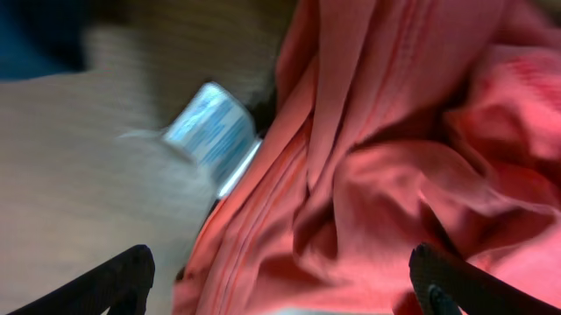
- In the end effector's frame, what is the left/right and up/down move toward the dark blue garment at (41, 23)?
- Go 6 cm to the left and 7 cm up.
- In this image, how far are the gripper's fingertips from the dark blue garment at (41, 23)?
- Distance is 9 cm.
